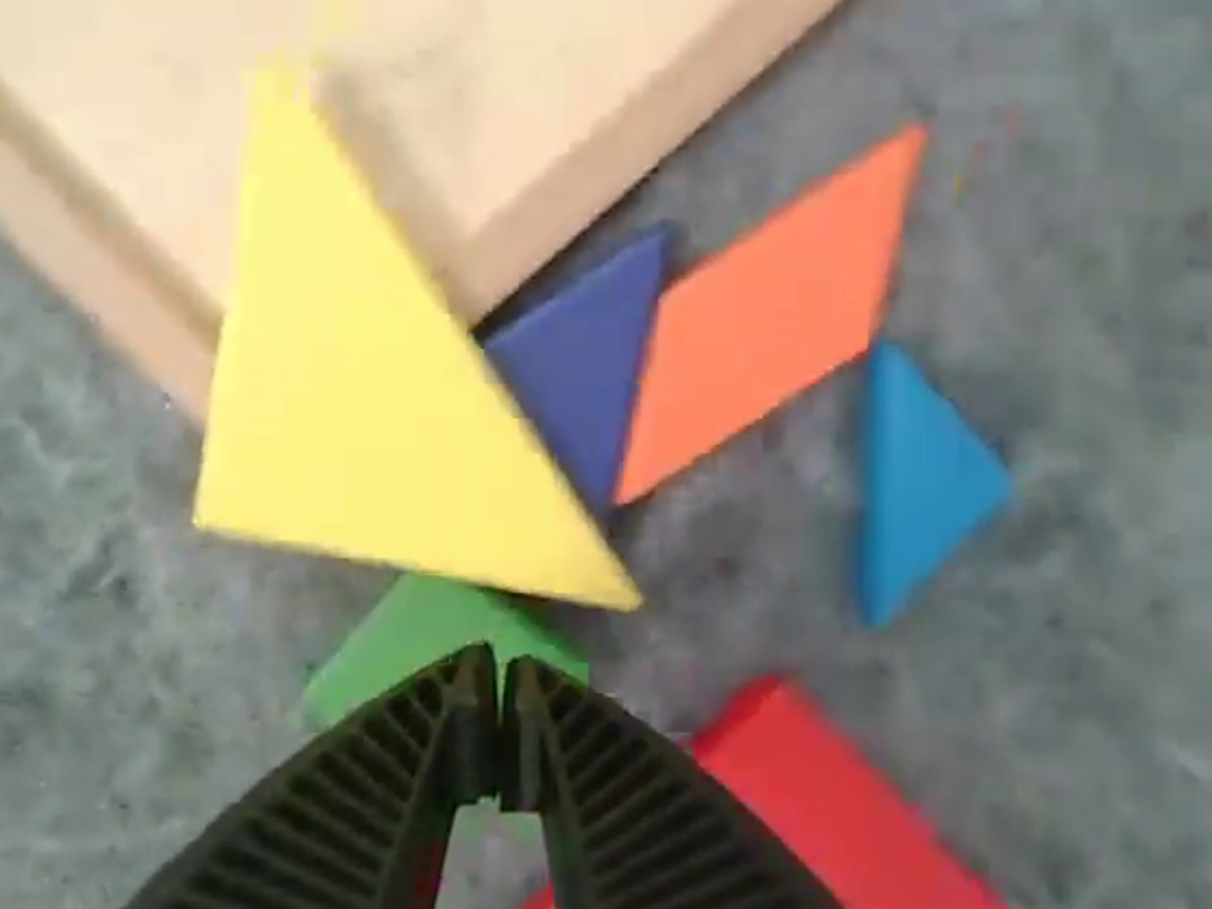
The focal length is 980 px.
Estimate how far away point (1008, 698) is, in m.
0.184
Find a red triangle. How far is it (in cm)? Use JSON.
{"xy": [818, 816], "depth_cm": 17.7}
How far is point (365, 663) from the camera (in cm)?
16.1
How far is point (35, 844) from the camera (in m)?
0.172
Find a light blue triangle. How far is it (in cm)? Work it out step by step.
Location: (914, 478)
Opposite edges: (863, 482), (1009, 490)
Span in pixels = √((1009 − 863)² + (490 − 482)²) = 146 px
Real span ≈ 2.5 cm
Distance from the camera = focal length × real span / span in pixels = 980 × 2.5 / 146 = 16.8 cm
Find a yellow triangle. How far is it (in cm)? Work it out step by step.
Location: (369, 415)
Opposite edges: (195, 510), (467, 329)
Span in pixels = √((467 − 195)² + (510 − 329)²) = 327 px
Real span ≈ 4.6 cm
Distance from the camera = focal length × real span / span in pixels = 980 × 4.6 / 327 = 13.8 cm
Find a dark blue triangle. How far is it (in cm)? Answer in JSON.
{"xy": [587, 358], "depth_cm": 15.4}
